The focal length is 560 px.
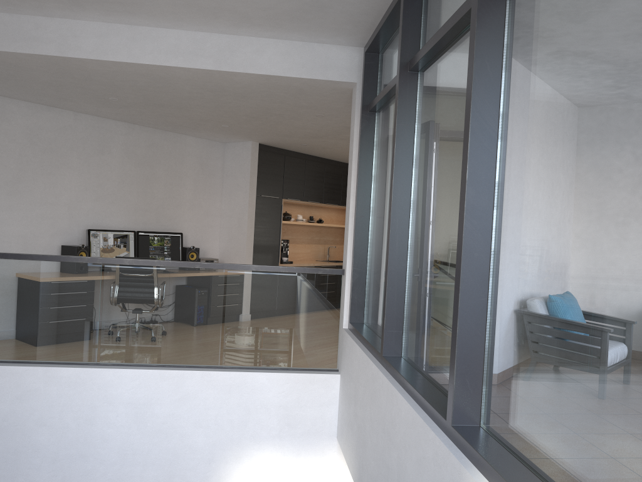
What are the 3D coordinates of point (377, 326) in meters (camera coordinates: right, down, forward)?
(0.43, 0.65, 4.22)

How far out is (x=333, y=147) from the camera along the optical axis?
850 cm

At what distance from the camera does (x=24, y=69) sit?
4917 millimetres

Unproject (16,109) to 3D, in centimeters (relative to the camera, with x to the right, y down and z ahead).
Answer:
(-341, -147, 624)

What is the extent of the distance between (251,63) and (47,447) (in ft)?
11.7

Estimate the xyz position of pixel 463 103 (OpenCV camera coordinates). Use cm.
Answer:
(69, -66, 268)

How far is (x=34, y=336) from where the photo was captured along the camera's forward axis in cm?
458

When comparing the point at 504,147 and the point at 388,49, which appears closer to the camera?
the point at 504,147

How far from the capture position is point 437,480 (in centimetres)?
227

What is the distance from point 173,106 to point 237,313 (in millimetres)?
2660

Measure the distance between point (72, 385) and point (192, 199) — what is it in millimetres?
4120

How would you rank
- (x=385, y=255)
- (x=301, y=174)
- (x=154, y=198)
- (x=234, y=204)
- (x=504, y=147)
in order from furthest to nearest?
(x=301, y=174) → (x=234, y=204) → (x=154, y=198) → (x=385, y=255) → (x=504, y=147)

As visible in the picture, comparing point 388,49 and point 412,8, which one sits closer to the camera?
point 412,8

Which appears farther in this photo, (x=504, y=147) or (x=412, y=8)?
(x=412, y=8)

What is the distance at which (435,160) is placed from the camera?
121 inches

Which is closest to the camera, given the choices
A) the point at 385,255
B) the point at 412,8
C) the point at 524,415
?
the point at 524,415

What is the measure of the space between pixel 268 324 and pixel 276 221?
4.15 meters

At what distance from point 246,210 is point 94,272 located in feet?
12.6

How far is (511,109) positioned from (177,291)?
3.34 meters

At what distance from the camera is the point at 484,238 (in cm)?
227

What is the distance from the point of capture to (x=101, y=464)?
4568 millimetres

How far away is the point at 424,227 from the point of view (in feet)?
10.5

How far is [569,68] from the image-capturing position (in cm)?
177
